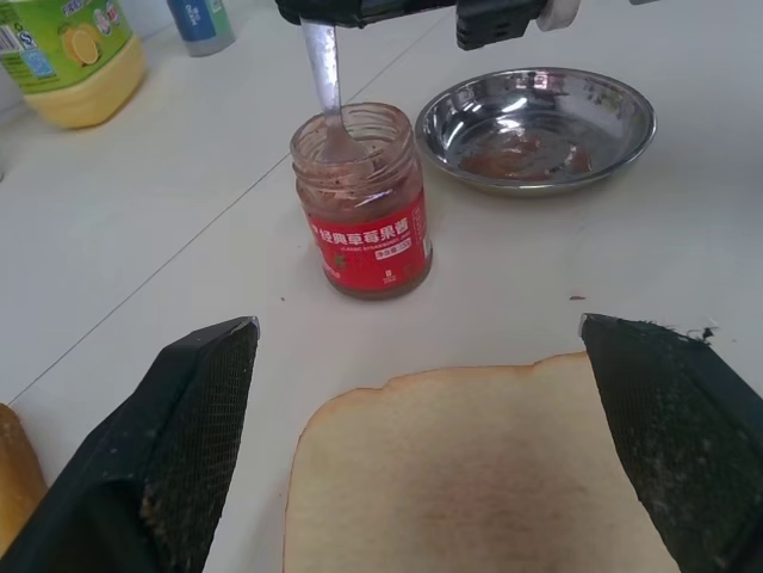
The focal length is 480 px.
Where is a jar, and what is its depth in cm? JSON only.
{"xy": [364, 203], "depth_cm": 19.1}
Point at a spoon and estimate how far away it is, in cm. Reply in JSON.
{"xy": [324, 84], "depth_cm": 20.2}
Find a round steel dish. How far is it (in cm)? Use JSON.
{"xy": [537, 119], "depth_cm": 31.6}
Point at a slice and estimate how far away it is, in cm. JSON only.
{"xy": [477, 479], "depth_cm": 15.6}
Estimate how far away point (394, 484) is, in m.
0.16
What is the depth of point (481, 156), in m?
0.30
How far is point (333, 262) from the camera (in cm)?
21.8
